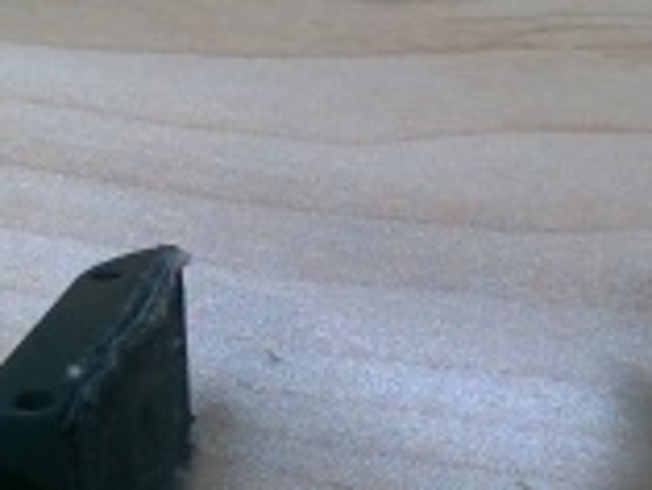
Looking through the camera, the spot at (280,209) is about 12.3 cm away.
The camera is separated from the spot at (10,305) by 11.6 cm.
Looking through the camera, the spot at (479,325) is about 11.3 cm away.
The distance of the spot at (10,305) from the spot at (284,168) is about 4.0 cm.
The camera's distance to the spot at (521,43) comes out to 13.7 cm.
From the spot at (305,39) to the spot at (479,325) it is 5.4 cm.
